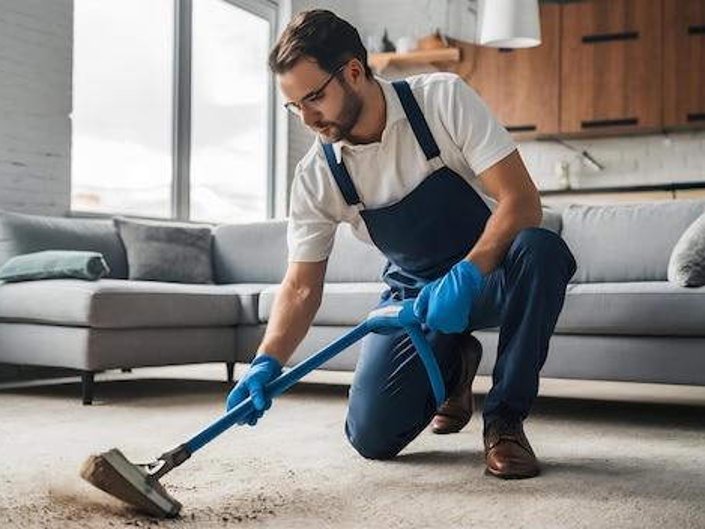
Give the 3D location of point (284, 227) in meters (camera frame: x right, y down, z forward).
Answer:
(-0.31, -0.17, 4.20)

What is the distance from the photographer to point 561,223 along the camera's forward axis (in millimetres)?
3473

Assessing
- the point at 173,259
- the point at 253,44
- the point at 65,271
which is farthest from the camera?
the point at 253,44

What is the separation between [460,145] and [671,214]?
1638 mm

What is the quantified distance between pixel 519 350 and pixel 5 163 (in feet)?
9.74

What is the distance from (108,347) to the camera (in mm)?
3079

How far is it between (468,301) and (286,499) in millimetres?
469

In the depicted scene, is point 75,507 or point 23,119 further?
point 23,119

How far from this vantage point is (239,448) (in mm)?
2144

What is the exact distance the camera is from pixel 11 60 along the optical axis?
4070mm

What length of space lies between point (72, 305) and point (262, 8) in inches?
139

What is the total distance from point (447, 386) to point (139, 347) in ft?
4.64

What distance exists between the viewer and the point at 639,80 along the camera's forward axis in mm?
6079

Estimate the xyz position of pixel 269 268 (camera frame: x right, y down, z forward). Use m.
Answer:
(-0.37, 0.02, 4.15)

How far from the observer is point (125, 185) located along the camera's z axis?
16.2 ft

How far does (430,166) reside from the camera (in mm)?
1927

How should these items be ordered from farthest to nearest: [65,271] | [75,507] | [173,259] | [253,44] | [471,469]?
[253,44]
[173,259]
[65,271]
[471,469]
[75,507]

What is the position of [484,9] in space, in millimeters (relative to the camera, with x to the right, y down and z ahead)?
(688, -1326, 4797)

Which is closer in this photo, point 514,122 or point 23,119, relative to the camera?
point 23,119

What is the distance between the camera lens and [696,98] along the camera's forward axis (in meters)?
5.93

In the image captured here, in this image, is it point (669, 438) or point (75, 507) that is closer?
point (75, 507)

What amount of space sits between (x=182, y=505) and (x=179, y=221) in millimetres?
3747

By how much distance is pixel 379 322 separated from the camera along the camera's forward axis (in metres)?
1.67
